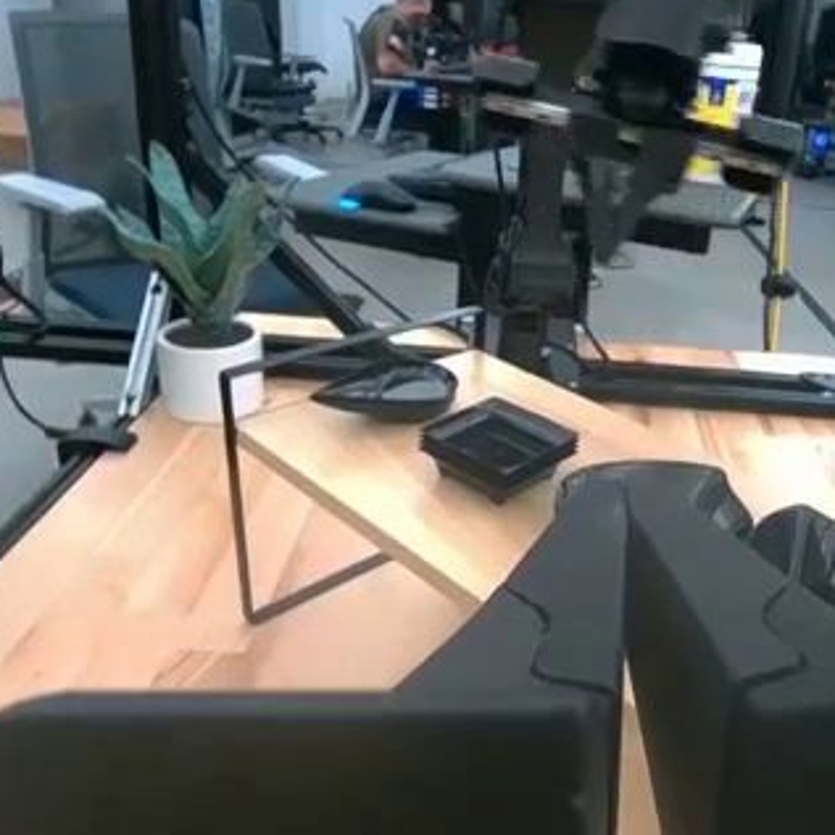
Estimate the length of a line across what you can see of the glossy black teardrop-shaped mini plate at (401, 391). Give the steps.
Actual span ~ 8.2 cm
Edge pixels: (314, 392), (454, 392)
Span in pixels = 454 - 314 = 140 px
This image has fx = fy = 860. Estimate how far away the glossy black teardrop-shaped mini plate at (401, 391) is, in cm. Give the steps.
Distance = focal length * actual span / span in pixels = 860 * 8.2 / 140 = 50.4 cm
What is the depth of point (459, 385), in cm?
56.5
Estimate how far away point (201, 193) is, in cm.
83.0
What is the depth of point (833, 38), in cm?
510.6
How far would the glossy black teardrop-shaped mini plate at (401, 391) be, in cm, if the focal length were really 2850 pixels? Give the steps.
Distance = focal length * actual span / span in pixels = 2850 * 8.2 / 140 = 166.9 cm
